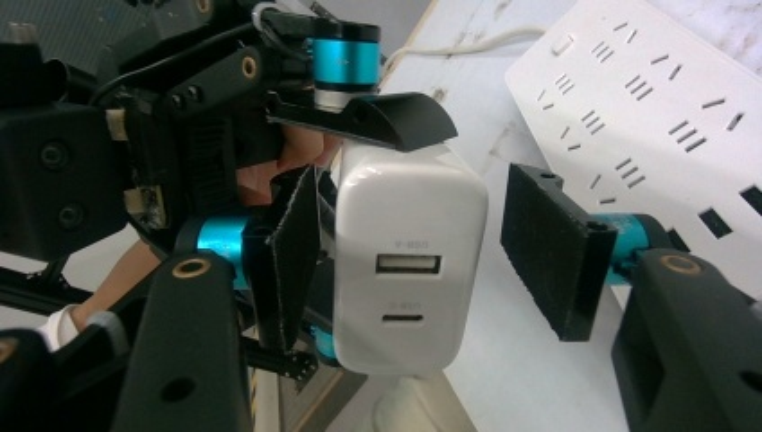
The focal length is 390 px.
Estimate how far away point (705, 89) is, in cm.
16.7
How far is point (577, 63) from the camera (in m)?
0.235
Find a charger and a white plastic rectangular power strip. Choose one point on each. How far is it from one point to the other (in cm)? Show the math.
Charger: at (410, 202), depth ≈ 6.9 cm
White plastic rectangular power strip: at (638, 103), depth ≈ 19.0 cm
Gap across the image ≈ 13.2 cm
Depth gap = 19.0 − 6.9 = 12.1 cm
Straight-line distance = √(gap across the image² + depth gap²) = √(13.2² + 12.1²) = 17.9 cm
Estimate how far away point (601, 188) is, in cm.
18.7
